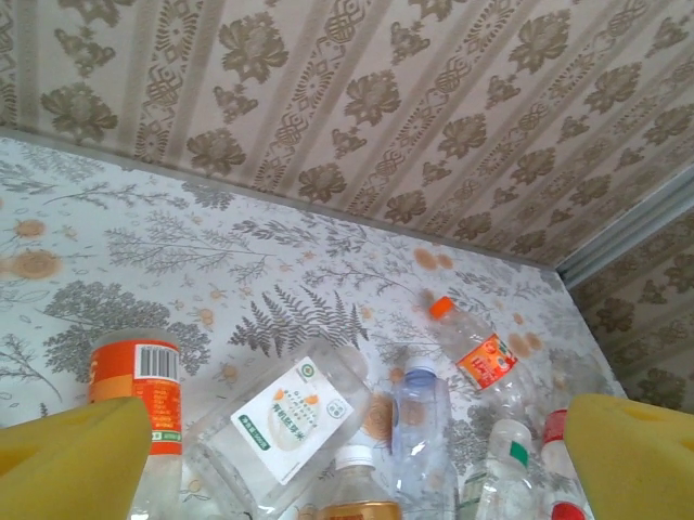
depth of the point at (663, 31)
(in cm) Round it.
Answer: 48 centimeters
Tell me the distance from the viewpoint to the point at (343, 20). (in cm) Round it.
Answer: 41 centimeters
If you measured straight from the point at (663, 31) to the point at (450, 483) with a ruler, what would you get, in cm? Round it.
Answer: 55 centimeters
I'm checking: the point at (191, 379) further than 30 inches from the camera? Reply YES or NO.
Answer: NO
